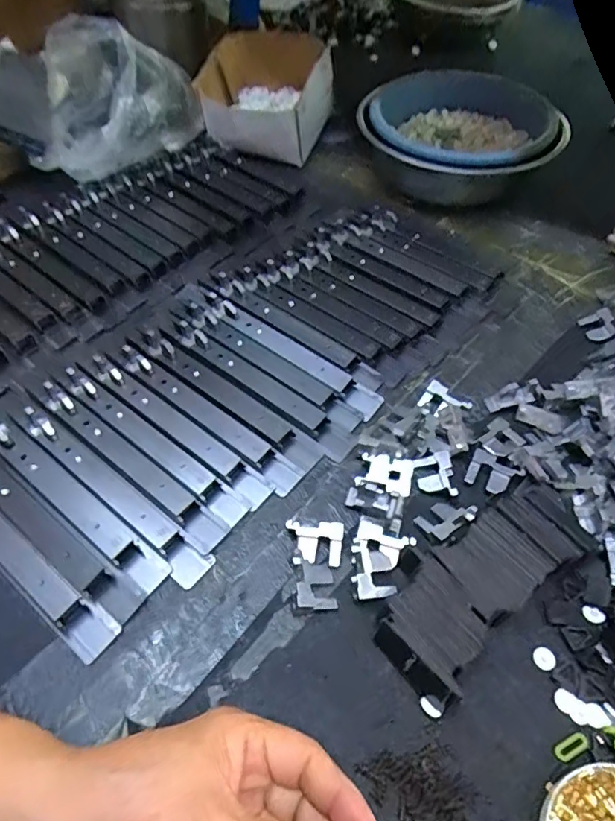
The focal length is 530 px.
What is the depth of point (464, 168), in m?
0.567
